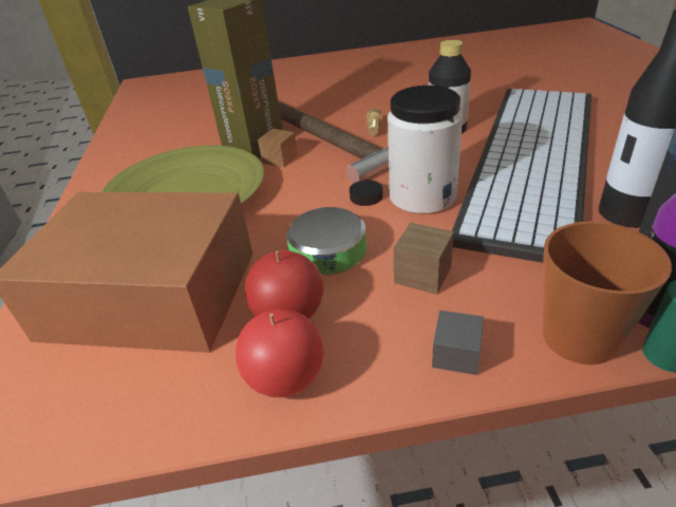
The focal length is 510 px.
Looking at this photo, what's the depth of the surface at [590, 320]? about 0.378 meters
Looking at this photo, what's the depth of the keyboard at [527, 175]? about 0.628 meters
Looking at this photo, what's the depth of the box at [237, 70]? about 0.667 meters
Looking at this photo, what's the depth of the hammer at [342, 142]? about 0.732 meters
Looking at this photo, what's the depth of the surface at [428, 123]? about 0.531 meters
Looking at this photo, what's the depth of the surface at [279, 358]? about 0.377 meters
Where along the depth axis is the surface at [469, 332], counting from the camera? about 0.416 meters
